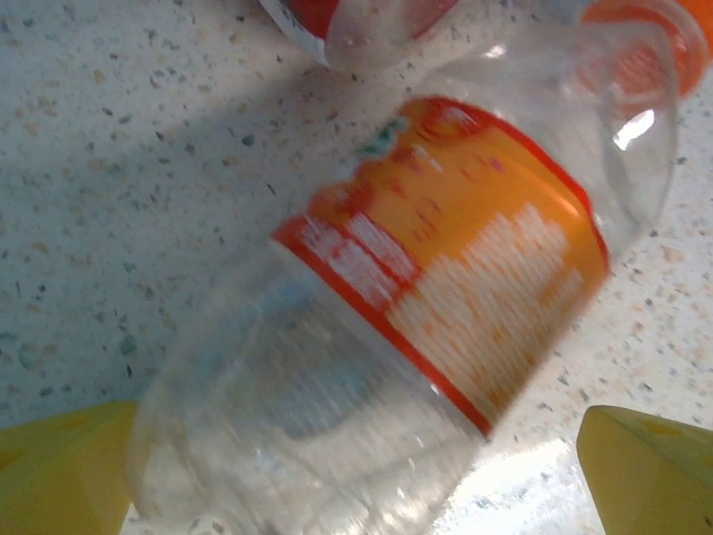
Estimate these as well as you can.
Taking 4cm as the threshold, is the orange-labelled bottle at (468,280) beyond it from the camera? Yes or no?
Yes.
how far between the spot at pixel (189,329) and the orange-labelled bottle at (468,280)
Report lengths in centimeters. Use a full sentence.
From the spot at pixel (189,329) to the orange-labelled bottle at (468,280) it is 7.8cm.
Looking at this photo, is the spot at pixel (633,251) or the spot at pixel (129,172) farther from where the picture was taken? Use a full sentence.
In terms of distance to the camera, between the spot at pixel (633,251) and the spot at pixel (129,172) the larger belongs to the spot at pixel (633,251).
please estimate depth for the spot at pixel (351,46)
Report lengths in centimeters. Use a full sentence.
The picture puts the spot at pixel (351,46) at a depth of 8.3cm.
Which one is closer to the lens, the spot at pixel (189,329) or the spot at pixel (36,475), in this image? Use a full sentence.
Between the spot at pixel (36,475) and the spot at pixel (189,329), the nearer to the camera turns out to be the spot at pixel (36,475).
